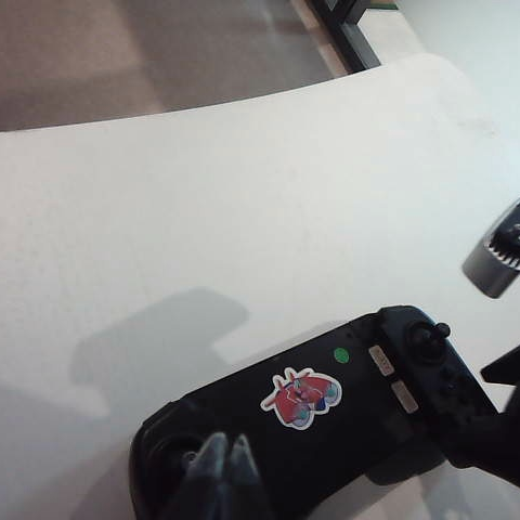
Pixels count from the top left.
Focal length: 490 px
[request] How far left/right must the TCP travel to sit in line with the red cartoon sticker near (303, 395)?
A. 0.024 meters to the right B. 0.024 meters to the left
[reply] A
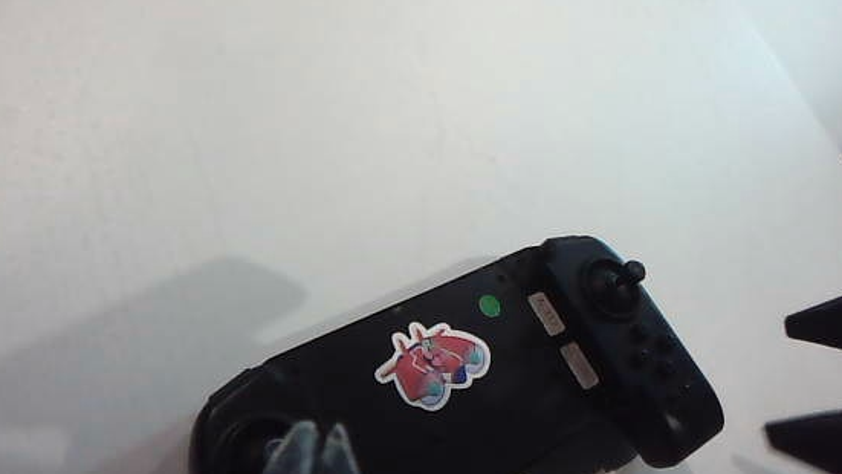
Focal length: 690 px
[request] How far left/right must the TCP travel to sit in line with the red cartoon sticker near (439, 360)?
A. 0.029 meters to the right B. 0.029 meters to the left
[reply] A
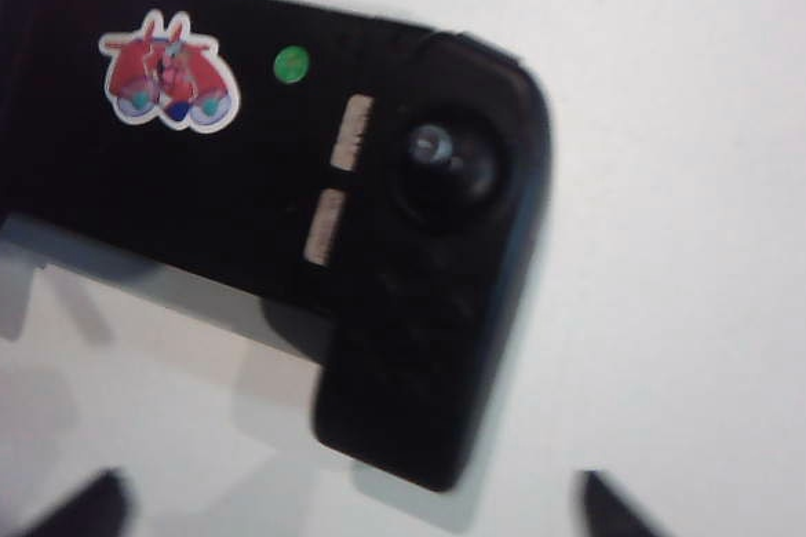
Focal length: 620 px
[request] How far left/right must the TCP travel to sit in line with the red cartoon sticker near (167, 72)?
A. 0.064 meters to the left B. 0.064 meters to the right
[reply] A
